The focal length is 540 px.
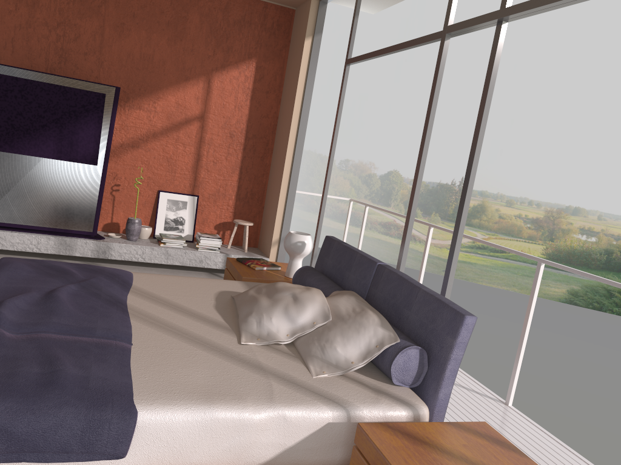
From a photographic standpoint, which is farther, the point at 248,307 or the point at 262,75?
the point at 262,75

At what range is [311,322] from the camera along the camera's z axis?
102 inches

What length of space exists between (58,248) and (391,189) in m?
18.3

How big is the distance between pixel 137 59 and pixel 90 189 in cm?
153

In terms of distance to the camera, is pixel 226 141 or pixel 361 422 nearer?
pixel 361 422

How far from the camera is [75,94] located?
5354mm

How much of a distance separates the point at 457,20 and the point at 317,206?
9470 millimetres

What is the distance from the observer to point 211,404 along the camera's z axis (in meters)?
1.88

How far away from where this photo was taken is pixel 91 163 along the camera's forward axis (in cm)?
548

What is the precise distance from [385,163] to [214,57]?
17.1 meters

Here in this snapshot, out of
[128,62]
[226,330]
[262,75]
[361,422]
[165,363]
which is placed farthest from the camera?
[262,75]

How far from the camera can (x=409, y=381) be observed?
232 cm

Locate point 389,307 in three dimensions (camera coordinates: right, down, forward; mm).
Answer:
(406, 384, 2756)

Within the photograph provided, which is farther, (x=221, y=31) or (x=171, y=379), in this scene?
(x=221, y=31)

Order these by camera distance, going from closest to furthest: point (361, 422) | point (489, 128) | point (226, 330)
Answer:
point (361, 422), point (226, 330), point (489, 128)

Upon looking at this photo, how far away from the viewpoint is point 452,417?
3.26 meters

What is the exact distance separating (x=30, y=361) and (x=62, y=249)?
152 inches

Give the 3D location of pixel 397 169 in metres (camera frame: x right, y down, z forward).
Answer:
(3.64, -2.65, 22.51)

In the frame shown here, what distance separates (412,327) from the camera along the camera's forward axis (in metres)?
2.53

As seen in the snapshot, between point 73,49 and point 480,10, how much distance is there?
19056mm

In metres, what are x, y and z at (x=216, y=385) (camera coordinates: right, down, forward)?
(-0.35, 0.58, 2.02)

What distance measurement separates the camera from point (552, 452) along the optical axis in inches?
119

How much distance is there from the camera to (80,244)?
5458 mm
